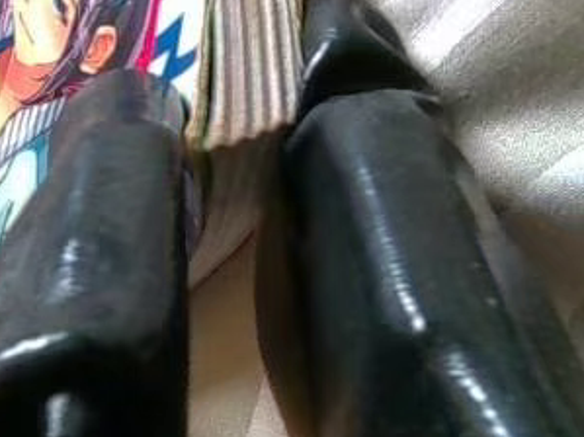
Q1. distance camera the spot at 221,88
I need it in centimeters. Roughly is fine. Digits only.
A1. 9

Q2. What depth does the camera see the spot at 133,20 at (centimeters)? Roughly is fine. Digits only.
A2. 11

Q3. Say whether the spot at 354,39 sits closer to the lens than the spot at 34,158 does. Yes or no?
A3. Yes.

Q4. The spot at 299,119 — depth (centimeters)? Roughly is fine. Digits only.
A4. 9

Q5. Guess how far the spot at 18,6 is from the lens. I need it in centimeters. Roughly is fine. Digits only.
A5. 14

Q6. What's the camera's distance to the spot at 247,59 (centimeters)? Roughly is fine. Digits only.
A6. 9

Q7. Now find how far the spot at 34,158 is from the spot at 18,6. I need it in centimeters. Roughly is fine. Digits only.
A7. 3

